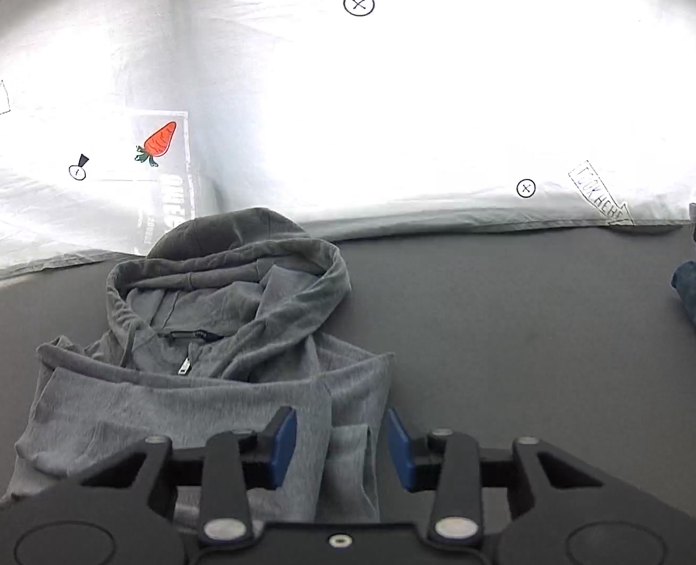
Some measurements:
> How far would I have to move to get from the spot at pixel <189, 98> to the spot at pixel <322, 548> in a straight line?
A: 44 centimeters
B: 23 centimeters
A: 44 centimeters
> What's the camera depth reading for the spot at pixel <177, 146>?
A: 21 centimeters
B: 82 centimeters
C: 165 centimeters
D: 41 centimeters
D: 41 centimeters
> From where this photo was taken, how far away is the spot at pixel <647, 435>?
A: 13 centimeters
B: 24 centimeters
B: 24 centimeters
